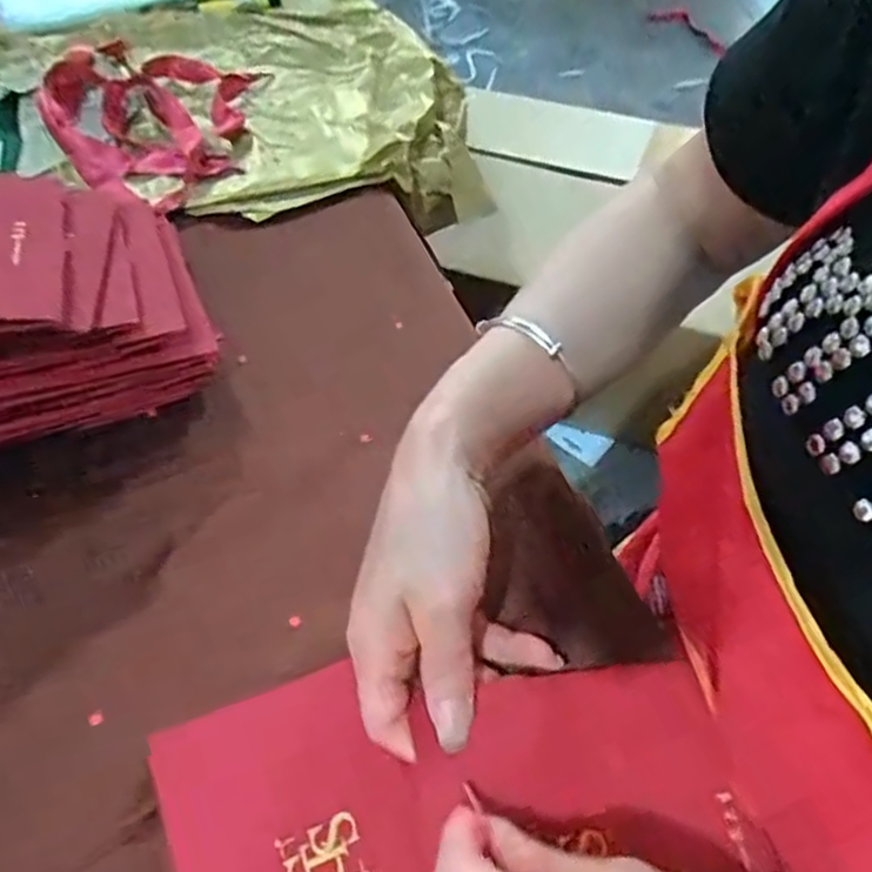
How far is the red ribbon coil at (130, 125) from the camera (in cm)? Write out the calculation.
Endpoints: (37, 92), (241, 141)
Real size ≈ 16.0 cm
Size in pixels = √((241 - 37)² + (141 - 92)²) = 210 px
Focal length ≈ 760 px
Depth = focal length × real size / size in pixels = 760 × 16.0 / 210 = 57.9 cm
